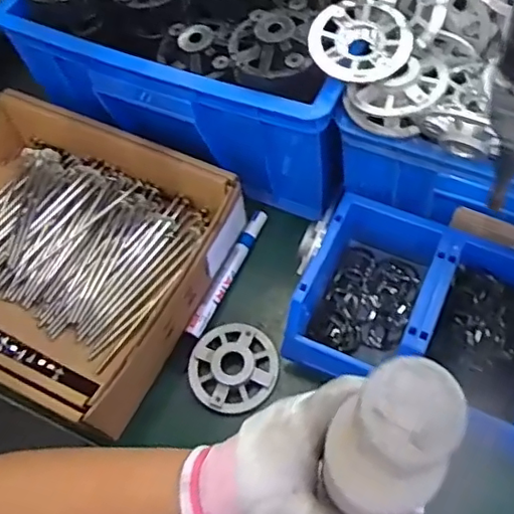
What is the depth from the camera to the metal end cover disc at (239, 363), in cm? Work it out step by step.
Edge pixels: (233, 322), (233, 416)
Actual size parallel to the image plane ≈ 8.4 cm
Size in the image = 416 − 322 = 94 px
Focal length ≈ 590 px
Distance from the camera = focal length × actual size / size in the image = 590 × 8.4 / 94 = 52.7 cm
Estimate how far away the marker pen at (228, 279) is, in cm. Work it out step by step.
Edge pixels: (263, 211), (192, 336)
Actual size parallel to the image plane ≈ 14.2 cm
Size in the image = √((263 − 192)² + (336 − 211)²) = 144 px
Distance from the camera = focal length × actual size / size in the image = 590 × 14.2 / 144 = 58.2 cm
